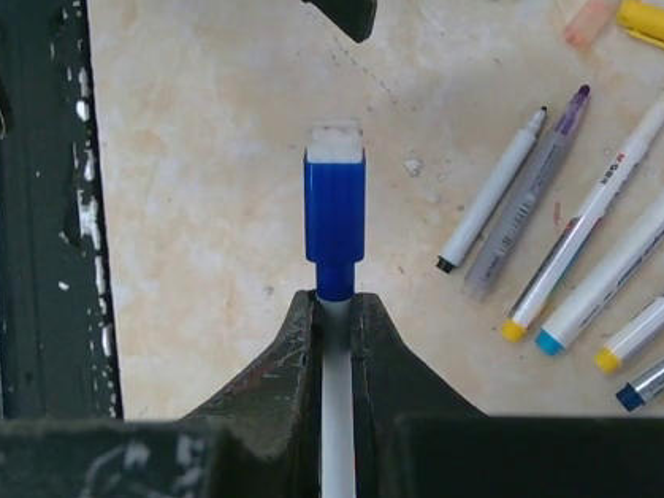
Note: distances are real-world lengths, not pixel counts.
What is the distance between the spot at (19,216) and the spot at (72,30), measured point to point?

roughly 10.8 centimetres

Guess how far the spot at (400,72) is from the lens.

roughly 29.3 centimetres

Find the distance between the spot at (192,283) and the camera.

roughly 31.3 centimetres

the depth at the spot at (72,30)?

roughly 34.9 centimetres

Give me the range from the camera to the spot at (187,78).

roughly 32.6 centimetres

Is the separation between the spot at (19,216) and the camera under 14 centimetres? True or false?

false

